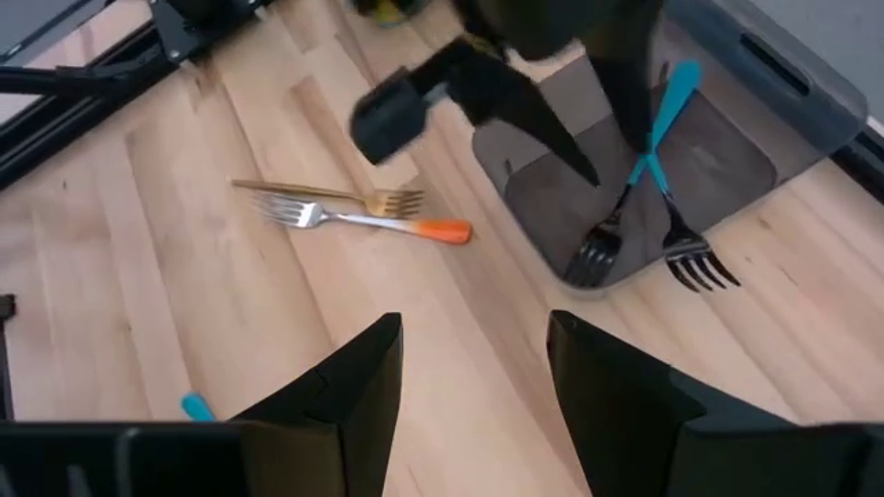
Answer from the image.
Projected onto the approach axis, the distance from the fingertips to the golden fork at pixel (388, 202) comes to 0.289 m.
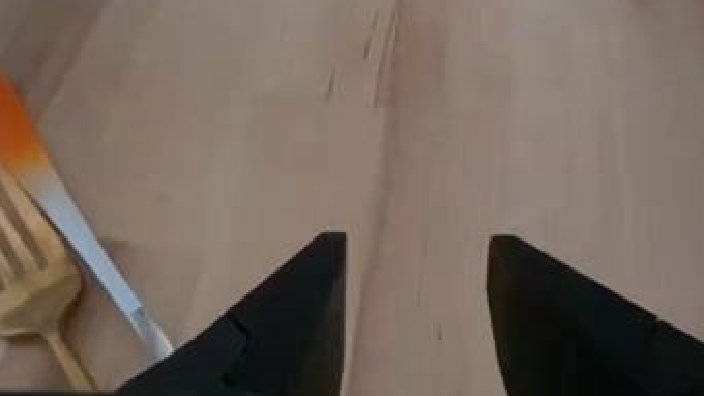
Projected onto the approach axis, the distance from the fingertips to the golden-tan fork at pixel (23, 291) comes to 0.065 m.
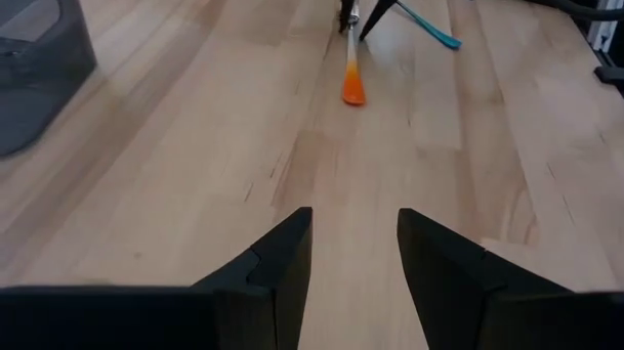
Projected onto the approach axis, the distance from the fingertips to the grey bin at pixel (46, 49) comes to 0.130 m.
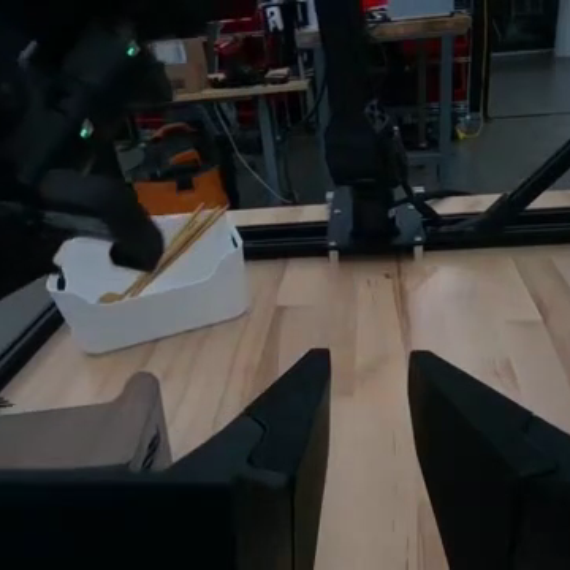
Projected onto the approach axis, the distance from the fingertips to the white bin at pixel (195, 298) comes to 0.395 m.
